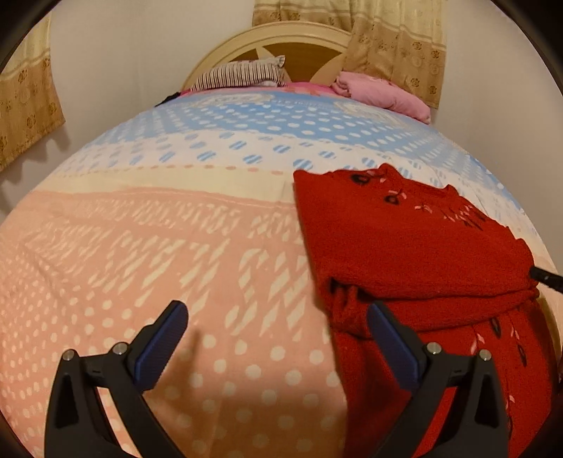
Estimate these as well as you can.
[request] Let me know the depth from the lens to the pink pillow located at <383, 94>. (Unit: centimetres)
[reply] About 85.7 cm from the camera.
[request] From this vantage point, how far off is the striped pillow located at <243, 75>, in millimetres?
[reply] 1060 mm from the camera.
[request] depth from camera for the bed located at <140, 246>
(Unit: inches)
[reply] Somewhere near 7.2 in.
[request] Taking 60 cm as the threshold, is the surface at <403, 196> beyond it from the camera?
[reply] no
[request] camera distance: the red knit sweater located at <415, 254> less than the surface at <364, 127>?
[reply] yes
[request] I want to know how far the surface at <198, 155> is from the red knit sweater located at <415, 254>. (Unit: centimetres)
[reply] I get 32.1 cm.
